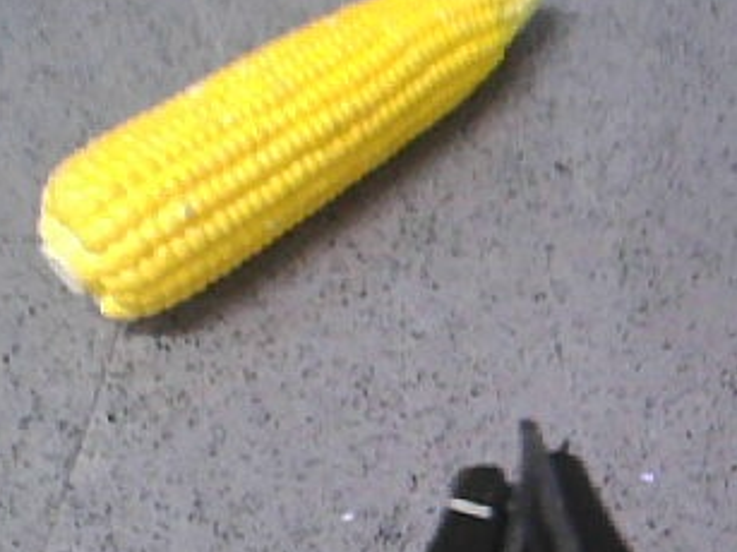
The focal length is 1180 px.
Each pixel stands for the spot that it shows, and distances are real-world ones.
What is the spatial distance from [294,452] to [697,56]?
0.645ft

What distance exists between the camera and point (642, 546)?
0.288m

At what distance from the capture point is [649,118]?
1.243ft

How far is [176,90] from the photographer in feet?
1.329

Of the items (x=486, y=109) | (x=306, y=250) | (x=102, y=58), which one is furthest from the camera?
(x=102, y=58)

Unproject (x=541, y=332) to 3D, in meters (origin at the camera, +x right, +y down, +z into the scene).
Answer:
(0.049, 0.016, 0.330)

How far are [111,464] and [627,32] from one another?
8.82 inches

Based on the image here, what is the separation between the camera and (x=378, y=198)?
368 millimetres

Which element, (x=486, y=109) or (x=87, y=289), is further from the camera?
(x=486, y=109)

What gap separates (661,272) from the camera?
0.339m

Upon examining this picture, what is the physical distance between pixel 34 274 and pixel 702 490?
20.0 centimetres

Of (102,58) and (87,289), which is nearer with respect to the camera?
(87,289)

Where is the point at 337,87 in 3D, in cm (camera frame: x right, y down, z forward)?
(-0.9, -5.4, 34.0)

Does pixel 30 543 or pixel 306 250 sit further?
pixel 306 250

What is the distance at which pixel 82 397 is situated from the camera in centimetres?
33.1

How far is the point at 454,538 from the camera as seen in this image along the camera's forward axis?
97 millimetres

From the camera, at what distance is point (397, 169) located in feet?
1.227

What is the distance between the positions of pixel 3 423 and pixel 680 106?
22.6cm

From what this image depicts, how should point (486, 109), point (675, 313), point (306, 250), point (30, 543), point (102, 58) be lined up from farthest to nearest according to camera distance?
point (102, 58) > point (486, 109) > point (306, 250) > point (675, 313) > point (30, 543)

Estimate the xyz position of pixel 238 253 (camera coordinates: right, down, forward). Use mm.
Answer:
(-36, -6, 334)

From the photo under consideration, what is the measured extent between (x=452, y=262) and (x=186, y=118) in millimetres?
86

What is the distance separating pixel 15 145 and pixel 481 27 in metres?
0.154

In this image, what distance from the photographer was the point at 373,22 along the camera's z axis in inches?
13.98
